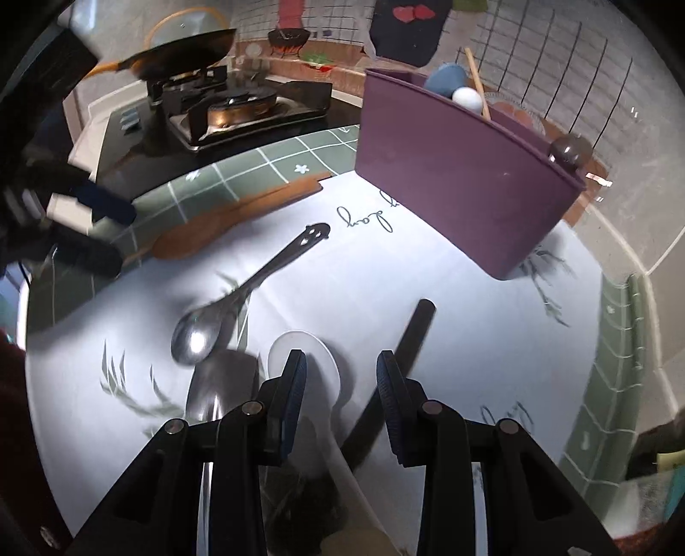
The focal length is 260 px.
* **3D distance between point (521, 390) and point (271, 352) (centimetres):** 15.7
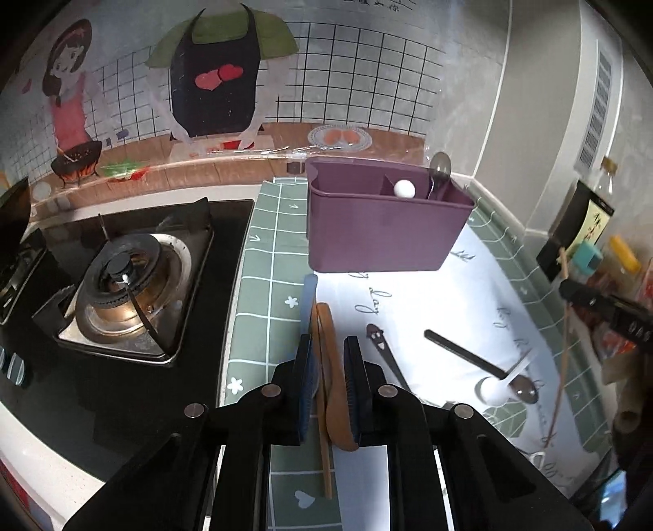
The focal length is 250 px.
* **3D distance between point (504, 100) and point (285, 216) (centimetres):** 49.9
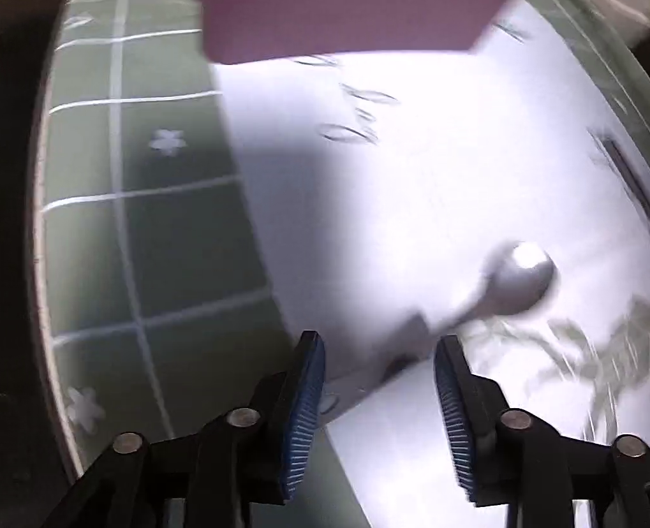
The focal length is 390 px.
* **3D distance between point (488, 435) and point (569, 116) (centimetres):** 24.3
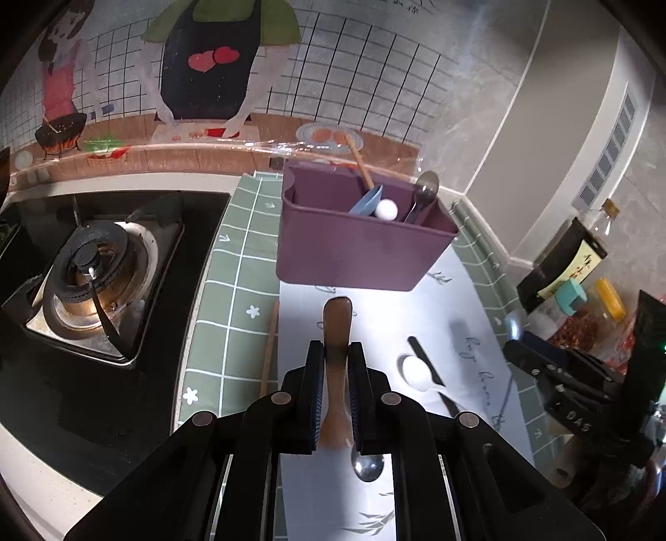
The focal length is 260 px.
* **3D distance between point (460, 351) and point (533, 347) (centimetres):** 12.9
